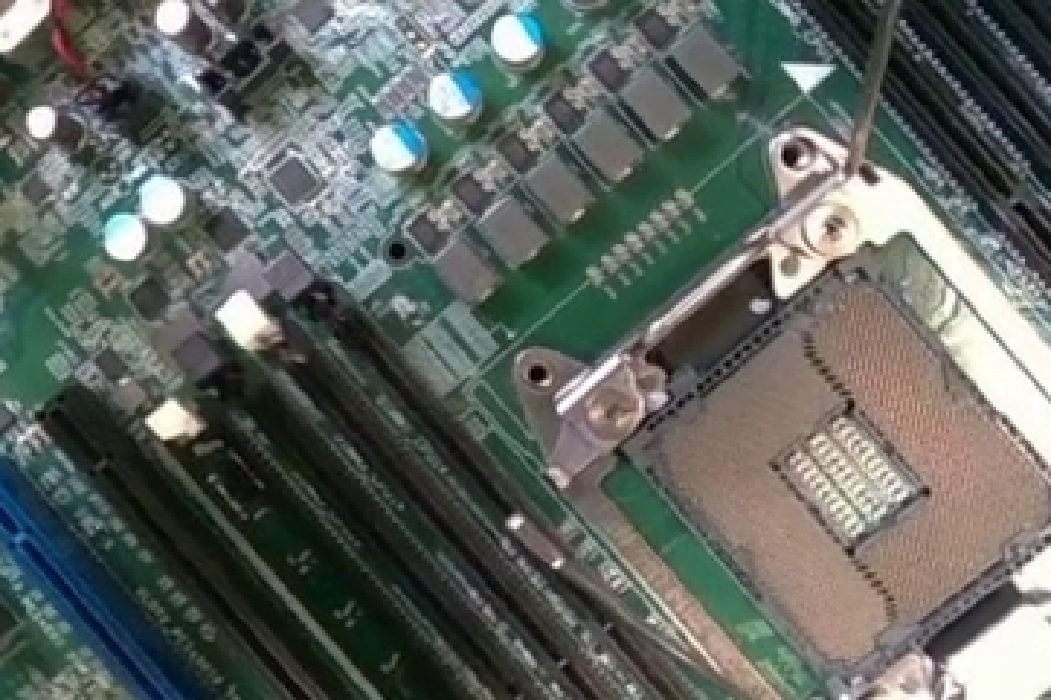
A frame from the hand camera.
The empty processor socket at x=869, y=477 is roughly 1.9 in across.
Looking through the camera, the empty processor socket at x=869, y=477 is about 7.7 in away.
